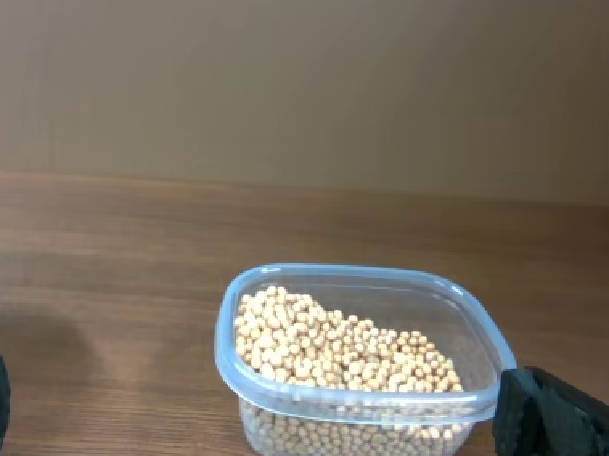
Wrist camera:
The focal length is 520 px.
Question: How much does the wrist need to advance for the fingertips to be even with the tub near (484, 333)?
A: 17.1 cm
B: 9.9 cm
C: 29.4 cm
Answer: A: 17.1 cm

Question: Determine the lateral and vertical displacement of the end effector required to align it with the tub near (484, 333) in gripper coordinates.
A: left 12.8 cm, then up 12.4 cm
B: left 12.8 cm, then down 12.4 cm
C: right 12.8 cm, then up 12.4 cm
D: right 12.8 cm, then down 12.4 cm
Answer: D: right 12.8 cm, then down 12.4 cm

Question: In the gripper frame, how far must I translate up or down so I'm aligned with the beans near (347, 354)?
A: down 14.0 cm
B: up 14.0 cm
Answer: A: down 14.0 cm

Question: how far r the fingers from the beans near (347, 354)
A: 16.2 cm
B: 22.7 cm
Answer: B: 22.7 cm

